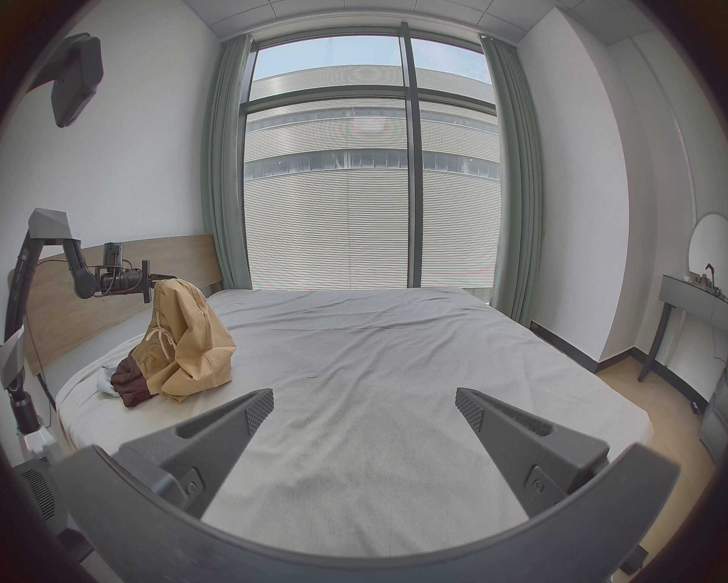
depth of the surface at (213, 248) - 1.36m.
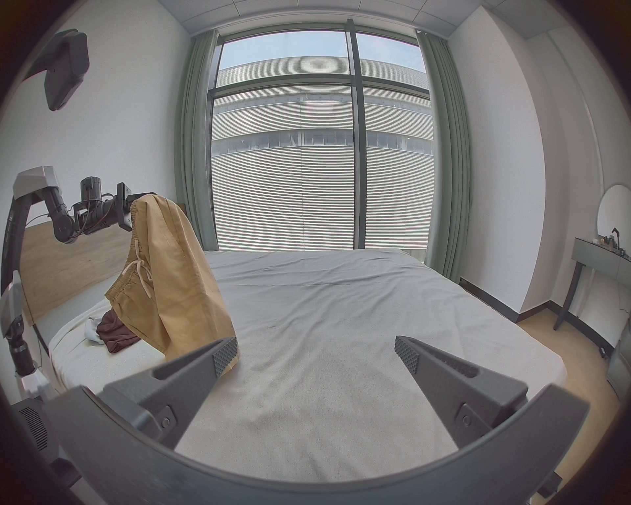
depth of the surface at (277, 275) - 0.95m.
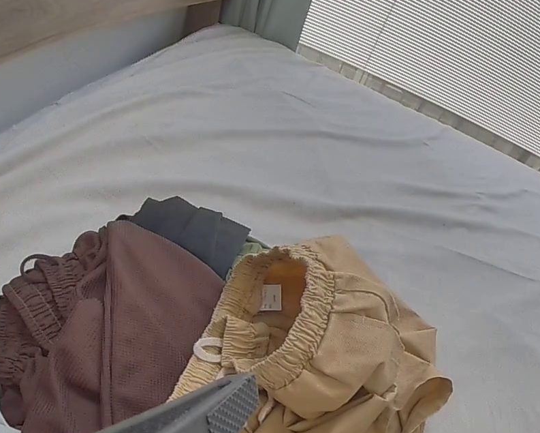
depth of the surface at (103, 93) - 0.66m.
